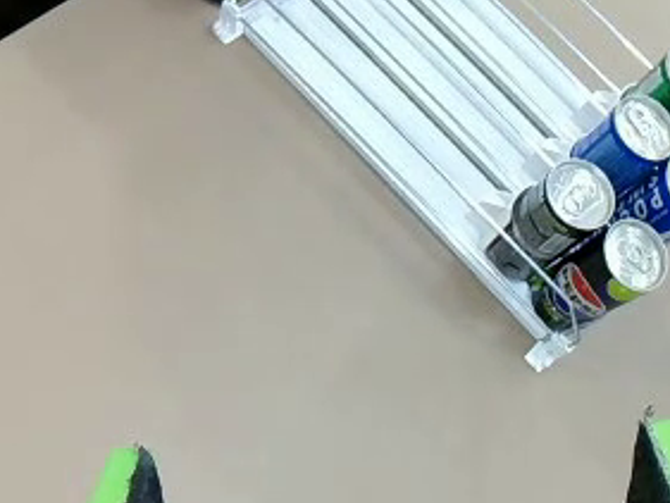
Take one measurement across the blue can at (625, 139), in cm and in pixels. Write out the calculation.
Real size ≈ 4.9 cm
Edge pixels: (606, 120), (655, 169)
Size in the image = √((655 - 606)² + (169 - 120)²) = 69 px
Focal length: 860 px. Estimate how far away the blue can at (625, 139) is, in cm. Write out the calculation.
Distance from the camera = focal length · real size / size in the image = 860 · 4.9 / 69 = 61.1 cm
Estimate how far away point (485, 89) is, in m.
0.731
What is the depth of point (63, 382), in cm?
56.3
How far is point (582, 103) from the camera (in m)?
0.751
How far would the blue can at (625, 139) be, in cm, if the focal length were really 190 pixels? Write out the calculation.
Distance from the camera = focal length · real size / size in the image = 190 · 4.9 / 69 = 13.5 cm
